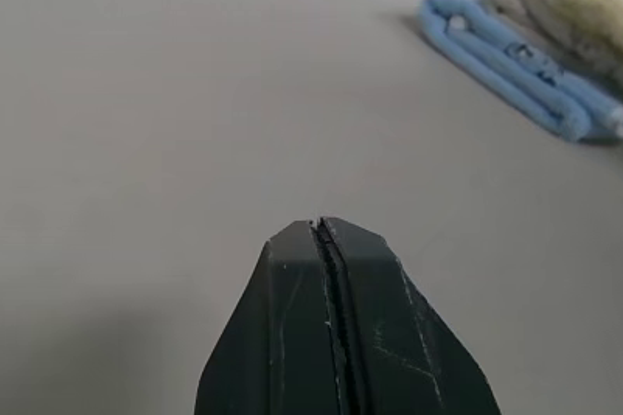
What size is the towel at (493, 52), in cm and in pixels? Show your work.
Real size ≈ 16.6 cm
Opposite edges: (423, 3), (616, 139)
Size in the image = √((616 − 423)² + (139 − 3)²) = 236 px
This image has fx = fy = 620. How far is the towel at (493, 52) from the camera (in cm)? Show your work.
Depth = focal length × real size ÷ size in the image = 620 × 16.6 ÷ 236 = 43.6 cm
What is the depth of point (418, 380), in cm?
6.2
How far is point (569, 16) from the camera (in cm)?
43.2
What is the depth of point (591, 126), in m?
0.392
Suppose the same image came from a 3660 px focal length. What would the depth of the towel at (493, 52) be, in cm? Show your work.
Depth = focal length × real size ÷ size in the image = 3660 × 16.6 ÷ 236 = 257.4 cm
